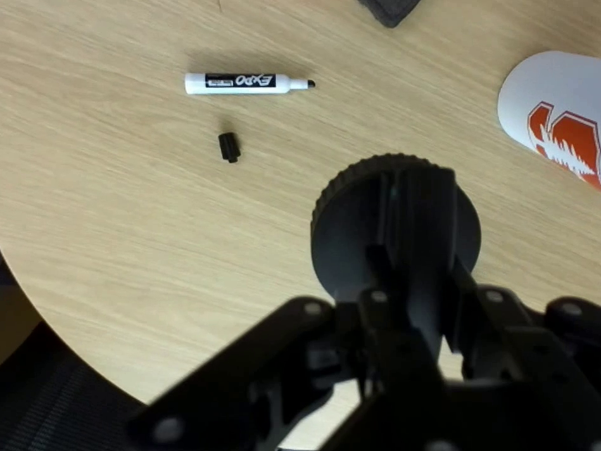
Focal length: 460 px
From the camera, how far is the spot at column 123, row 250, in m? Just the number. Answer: 0.527
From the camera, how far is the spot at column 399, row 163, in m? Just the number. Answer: 0.178
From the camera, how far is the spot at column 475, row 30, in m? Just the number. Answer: 0.431
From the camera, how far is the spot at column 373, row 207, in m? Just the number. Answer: 0.181
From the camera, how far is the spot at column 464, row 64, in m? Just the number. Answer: 0.444
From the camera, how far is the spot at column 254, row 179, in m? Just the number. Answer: 0.492
